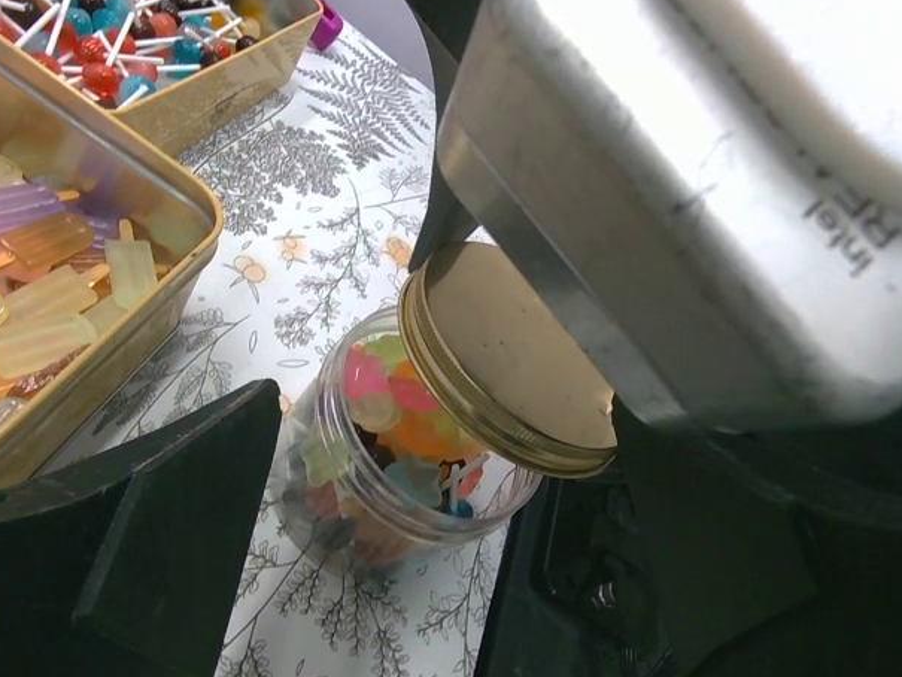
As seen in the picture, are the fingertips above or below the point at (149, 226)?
below
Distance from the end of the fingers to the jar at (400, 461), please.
about 56 millimeters
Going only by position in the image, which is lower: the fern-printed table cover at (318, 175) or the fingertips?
the fingertips
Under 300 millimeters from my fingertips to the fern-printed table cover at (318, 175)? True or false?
true
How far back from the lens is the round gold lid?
about 164 millimeters
